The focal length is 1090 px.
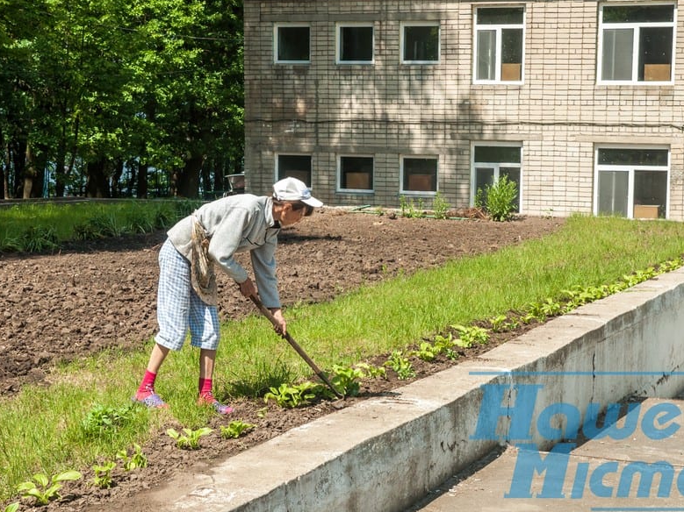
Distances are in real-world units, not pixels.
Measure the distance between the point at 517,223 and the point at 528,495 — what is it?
14448mm

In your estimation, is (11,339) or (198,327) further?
(11,339)

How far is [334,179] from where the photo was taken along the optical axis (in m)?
26.7

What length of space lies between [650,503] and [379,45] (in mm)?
21424

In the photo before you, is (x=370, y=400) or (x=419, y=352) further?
(x=419, y=352)

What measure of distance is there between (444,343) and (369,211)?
15.2m

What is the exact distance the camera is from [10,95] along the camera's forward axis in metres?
33.0

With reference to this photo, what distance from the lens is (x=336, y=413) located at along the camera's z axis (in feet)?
18.7

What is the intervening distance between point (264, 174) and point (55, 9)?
962 cm

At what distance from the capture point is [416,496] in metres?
5.65

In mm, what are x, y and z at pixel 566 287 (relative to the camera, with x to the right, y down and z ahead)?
(2239, 311, 10879)

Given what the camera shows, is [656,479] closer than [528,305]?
Yes

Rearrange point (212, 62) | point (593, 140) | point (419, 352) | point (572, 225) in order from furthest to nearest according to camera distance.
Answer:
1. point (212, 62)
2. point (593, 140)
3. point (572, 225)
4. point (419, 352)

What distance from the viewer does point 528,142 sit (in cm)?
2533

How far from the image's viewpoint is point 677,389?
35.6ft

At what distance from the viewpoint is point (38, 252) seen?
13500 mm

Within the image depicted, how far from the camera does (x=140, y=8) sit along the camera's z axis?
116ft

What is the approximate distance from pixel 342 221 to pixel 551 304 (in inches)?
402

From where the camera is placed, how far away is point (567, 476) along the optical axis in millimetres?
6174

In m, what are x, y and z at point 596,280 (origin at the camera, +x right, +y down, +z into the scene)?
(2.62, 0.25, 11.24)

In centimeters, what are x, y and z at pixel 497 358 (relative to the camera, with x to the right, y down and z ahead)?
(101, 66, 707)

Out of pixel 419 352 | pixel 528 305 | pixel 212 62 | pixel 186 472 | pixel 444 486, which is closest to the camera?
pixel 186 472

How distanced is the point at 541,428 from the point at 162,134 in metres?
30.8
